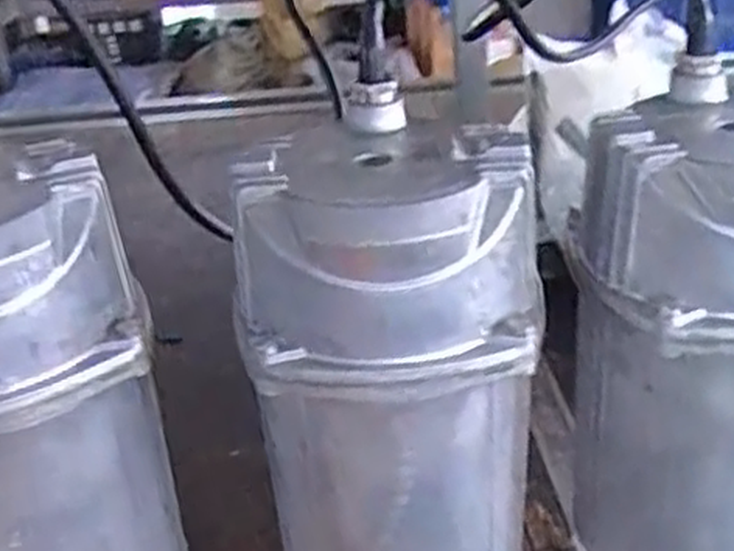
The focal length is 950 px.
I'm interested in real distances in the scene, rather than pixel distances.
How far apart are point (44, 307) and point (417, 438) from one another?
15.2 cm

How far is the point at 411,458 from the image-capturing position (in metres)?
0.386

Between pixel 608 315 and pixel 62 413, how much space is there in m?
0.229

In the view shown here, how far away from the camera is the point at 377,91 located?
414 mm

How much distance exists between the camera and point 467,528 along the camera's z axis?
1.350 ft

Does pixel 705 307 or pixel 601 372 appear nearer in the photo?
pixel 705 307

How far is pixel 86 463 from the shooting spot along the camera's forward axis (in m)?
0.399

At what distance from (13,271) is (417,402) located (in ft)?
0.515

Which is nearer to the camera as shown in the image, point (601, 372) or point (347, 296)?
point (347, 296)

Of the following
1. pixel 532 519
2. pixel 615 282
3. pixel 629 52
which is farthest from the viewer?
pixel 629 52

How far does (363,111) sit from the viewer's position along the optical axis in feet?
1.378

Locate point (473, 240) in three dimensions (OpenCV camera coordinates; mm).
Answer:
(40, -13, 355)

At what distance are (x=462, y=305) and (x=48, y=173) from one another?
0.175 m

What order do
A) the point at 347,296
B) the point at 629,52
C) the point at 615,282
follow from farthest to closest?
the point at 629,52, the point at 615,282, the point at 347,296

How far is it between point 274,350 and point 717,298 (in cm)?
17.8

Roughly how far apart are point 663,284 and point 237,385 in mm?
519

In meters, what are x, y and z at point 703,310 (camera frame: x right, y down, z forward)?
(0.136, 0.014, 0.375)

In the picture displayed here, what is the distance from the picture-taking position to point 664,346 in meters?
0.376

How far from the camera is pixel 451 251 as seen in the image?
35.2cm

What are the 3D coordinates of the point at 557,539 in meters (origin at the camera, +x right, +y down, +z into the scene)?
(0.122, 0.169, 0.597)

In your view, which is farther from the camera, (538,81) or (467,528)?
(538,81)

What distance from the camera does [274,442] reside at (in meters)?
0.410

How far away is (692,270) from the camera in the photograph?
37.9 cm
